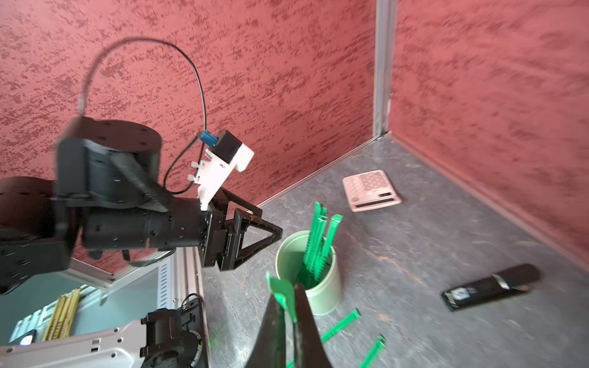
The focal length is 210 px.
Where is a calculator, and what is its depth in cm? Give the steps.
Pixel: (369, 188)
Opposite edges: (346, 196), (392, 185)
Size in pixels = √((392 - 346)² + (196 - 185)²) = 47 px
True size ≈ 12.4 cm
Depth = focal length × true size / size in pixels = 210 × 12.4 / 47 = 55.4 cm
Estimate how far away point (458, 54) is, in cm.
43.3
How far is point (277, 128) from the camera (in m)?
0.594
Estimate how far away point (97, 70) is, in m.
0.372
